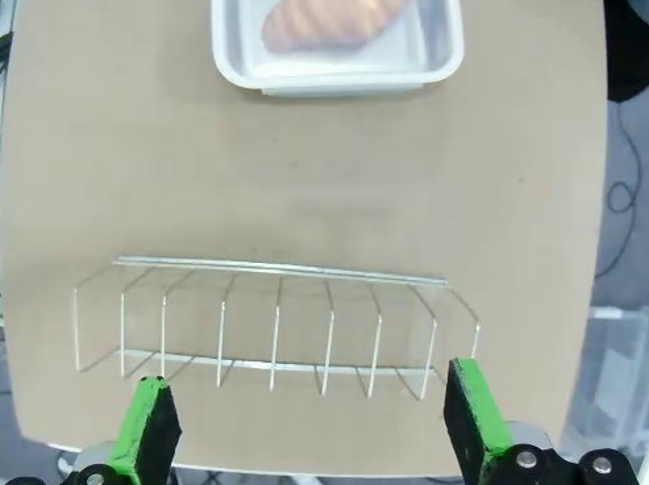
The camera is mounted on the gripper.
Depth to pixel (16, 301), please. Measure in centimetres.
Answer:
41.6
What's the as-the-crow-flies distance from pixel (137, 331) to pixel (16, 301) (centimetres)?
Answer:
14.2
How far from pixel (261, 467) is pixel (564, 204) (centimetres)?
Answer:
39.1
